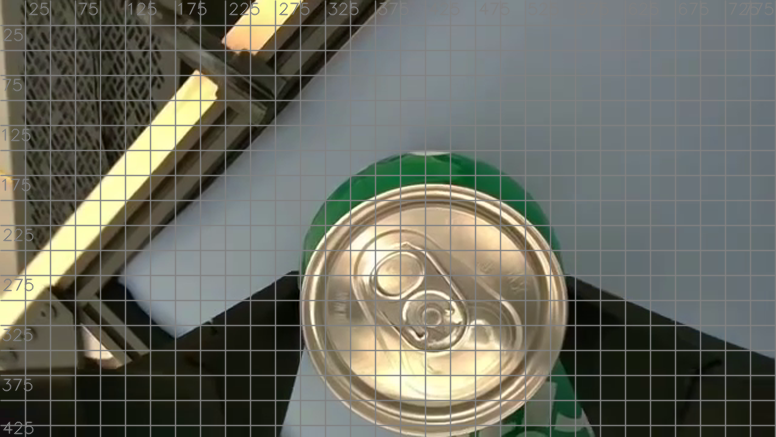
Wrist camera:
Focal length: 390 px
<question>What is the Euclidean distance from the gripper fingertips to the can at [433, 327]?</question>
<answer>2.5 cm</answer>
